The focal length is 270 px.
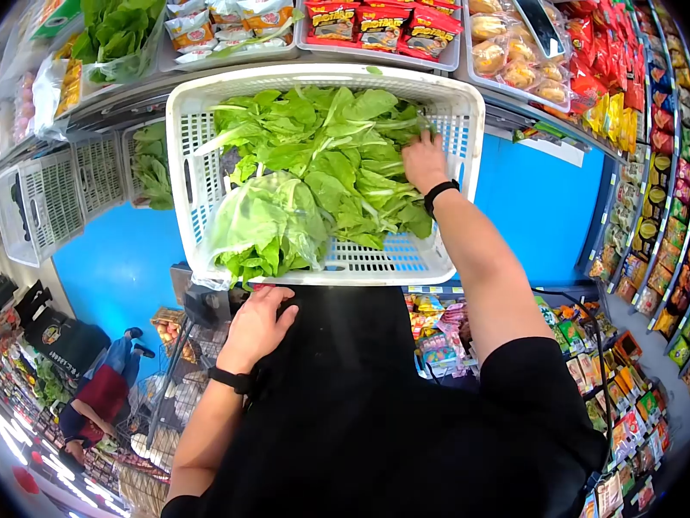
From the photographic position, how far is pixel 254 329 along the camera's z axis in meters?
0.395

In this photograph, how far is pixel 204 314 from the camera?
56.43 inches

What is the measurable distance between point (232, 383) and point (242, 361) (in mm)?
41

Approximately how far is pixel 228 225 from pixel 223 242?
0.157ft

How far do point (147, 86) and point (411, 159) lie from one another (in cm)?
85.2

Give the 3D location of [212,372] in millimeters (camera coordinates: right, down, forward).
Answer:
(-214, 188, 366)

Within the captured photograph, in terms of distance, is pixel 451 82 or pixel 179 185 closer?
pixel 451 82

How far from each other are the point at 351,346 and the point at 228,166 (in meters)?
0.531

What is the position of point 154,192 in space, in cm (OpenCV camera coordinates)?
(-90.7, -30.8, 99.0)

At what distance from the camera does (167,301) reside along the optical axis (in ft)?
5.631

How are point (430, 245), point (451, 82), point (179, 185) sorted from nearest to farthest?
point (451, 82), point (179, 185), point (430, 245)

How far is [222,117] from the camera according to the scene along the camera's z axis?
561mm

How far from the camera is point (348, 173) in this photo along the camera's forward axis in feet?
1.800

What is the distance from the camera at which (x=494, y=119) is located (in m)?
0.909

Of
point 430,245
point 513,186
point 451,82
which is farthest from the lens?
point 513,186

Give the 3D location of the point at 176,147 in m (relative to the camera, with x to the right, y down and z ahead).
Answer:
(-0.330, -0.217, 0.409)

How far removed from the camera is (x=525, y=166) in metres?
1.286

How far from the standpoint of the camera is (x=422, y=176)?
0.520 metres

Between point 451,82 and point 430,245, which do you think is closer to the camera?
point 451,82

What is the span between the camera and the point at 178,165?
0.428m

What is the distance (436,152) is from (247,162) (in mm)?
452

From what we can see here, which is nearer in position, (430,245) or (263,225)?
(263,225)

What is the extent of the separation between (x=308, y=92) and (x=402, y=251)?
44.9cm
